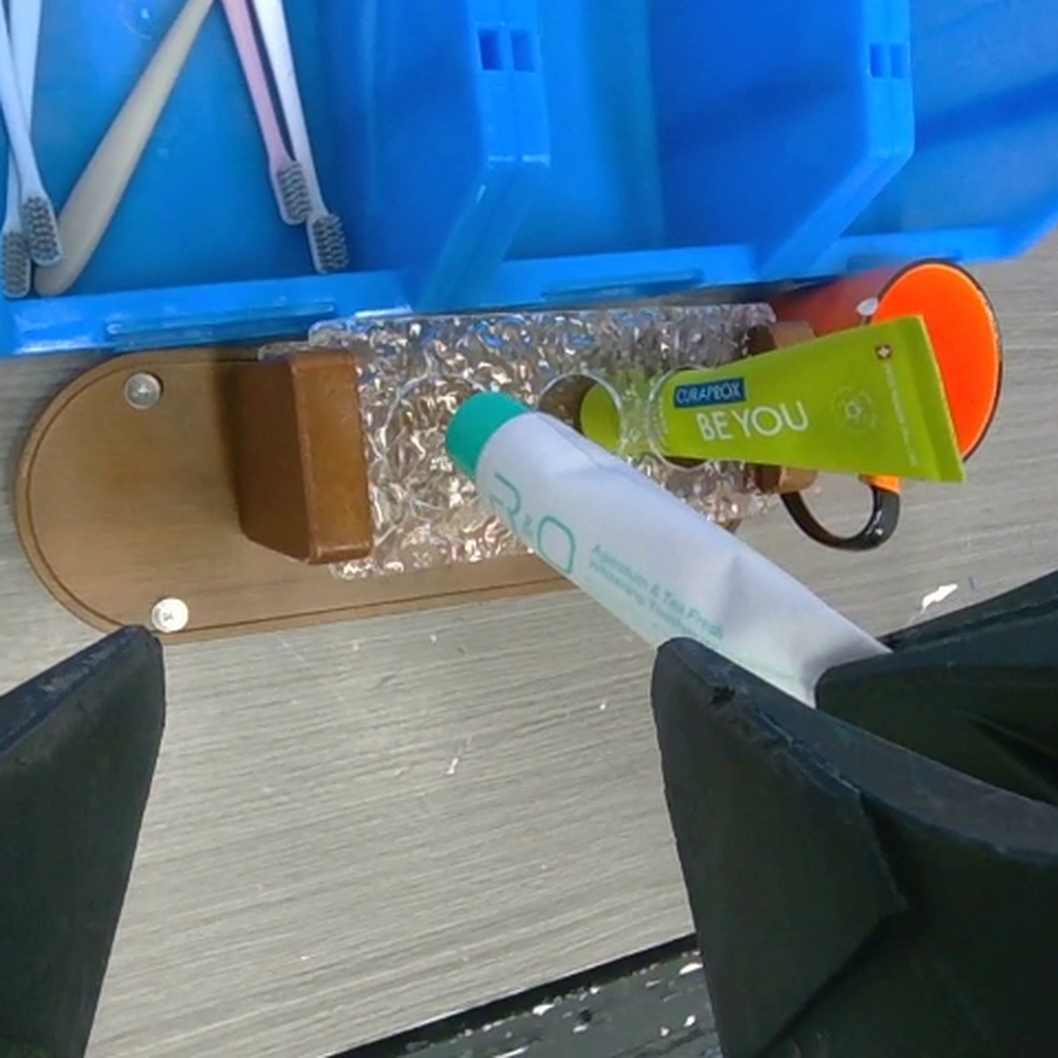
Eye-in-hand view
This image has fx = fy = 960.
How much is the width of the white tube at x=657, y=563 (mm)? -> Approximately 31 millimetres.
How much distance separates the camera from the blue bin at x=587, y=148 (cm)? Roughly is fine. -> The blue bin at x=587, y=148 sits about 40 centimetres away.
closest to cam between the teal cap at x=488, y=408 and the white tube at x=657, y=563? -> The white tube is in front.
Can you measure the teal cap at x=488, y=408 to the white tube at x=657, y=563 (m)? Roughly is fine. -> Around 0.07 metres, point to point.
